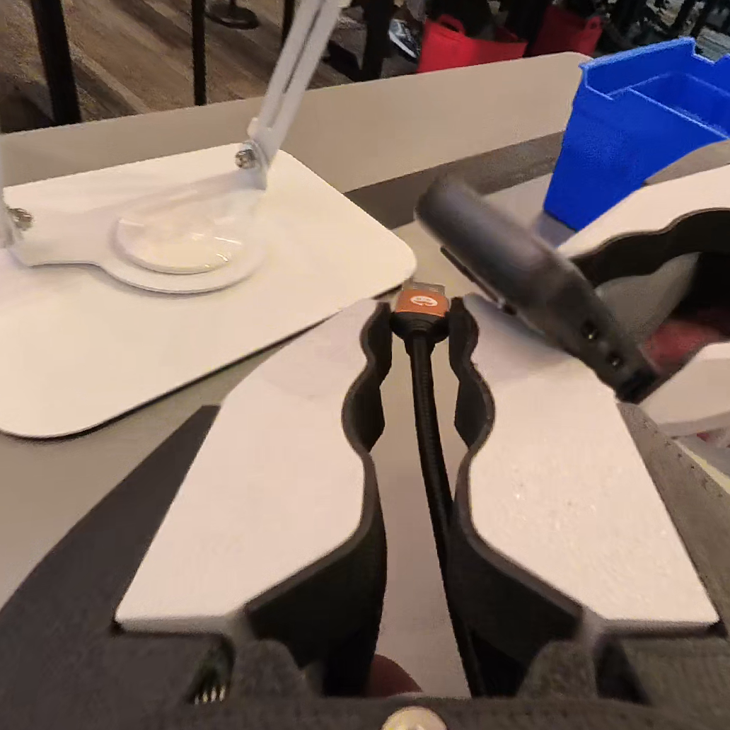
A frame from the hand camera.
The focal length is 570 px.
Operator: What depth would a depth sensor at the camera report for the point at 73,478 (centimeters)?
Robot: About 21.9cm
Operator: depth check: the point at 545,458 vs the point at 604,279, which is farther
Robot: The point at 604,279
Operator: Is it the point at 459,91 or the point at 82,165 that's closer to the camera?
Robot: The point at 82,165
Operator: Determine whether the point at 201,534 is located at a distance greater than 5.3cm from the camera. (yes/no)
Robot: Yes
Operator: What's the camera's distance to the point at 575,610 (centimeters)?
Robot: About 6.2cm
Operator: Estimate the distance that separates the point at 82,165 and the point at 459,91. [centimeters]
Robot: About 36.0cm
